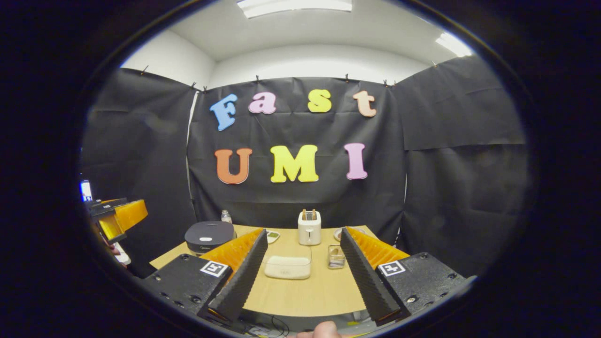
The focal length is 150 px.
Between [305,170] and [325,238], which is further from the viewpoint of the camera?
[305,170]

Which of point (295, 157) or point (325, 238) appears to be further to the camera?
point (295, 157)

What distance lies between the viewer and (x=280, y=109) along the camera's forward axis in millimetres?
1125

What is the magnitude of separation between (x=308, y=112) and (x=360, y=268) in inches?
48.11

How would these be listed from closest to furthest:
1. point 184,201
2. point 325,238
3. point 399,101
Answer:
point 325,238, point 184,201, point 399,101

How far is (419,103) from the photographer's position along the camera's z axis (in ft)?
2.736

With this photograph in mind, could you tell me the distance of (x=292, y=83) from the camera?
1129mm

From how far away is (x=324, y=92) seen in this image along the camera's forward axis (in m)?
1.146

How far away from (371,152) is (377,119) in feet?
1.143

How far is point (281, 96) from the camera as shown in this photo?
1.125 metres

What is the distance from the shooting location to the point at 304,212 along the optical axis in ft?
2.779

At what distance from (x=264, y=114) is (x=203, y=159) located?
652mm

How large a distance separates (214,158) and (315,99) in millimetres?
1009

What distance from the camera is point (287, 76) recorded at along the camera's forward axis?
114.2cm

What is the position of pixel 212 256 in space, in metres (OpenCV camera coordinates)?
(-0.065, 0.069, 0.079)

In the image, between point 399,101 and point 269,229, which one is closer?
point 269,229

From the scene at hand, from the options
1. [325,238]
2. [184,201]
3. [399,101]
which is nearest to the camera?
[325,238]

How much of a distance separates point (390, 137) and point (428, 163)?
42.2cm

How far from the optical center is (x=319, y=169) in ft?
3.663

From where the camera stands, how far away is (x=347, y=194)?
109.4 centimetres

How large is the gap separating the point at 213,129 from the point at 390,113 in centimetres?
158.1

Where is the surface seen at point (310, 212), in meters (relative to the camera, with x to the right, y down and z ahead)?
(0.053, 0.295, 0.931)

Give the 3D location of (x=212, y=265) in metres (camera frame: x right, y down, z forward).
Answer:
(-0.054, 0.064, 0.063)
